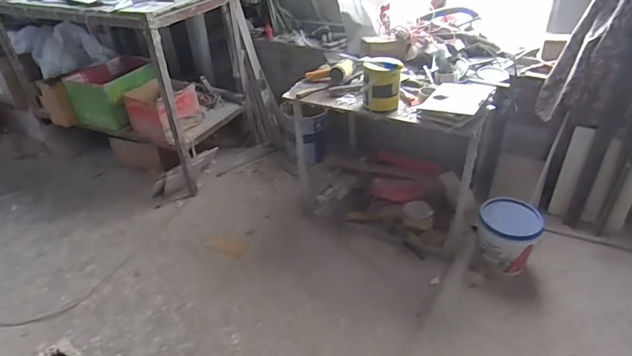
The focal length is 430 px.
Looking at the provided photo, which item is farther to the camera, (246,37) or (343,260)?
(246,37)

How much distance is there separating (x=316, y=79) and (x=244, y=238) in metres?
0.880

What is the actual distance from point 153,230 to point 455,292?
1543 millimetres

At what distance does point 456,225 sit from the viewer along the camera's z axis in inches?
81.77

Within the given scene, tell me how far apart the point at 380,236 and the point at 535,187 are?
90.4cm

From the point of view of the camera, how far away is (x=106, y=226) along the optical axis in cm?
230.7

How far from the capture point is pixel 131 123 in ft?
7.897

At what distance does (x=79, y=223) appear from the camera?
2353mm

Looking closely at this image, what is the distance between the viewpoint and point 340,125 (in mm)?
2704

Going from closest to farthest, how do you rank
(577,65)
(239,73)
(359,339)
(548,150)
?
(359,339), (577,65), (548,150), (239,73)

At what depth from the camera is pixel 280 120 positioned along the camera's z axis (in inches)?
112.57

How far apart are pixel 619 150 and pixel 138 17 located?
233.6 cm

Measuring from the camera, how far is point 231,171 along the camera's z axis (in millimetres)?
2728

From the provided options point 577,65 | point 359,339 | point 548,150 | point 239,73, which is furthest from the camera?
point 239,73

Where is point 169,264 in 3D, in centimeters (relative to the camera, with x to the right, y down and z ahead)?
(-70.6, 41.5, 208.0)

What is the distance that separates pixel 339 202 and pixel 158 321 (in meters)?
1.052

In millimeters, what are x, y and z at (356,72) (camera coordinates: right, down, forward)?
(184, -479, 1971)

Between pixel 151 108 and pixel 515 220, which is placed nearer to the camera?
pixel 515 220

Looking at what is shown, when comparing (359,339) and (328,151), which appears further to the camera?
(328,151)

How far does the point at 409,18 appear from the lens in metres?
2.157

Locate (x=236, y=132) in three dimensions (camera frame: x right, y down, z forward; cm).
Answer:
(-53.6, -30.5, 293.6)

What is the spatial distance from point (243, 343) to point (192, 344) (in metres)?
0.209

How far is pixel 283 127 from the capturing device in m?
2.881
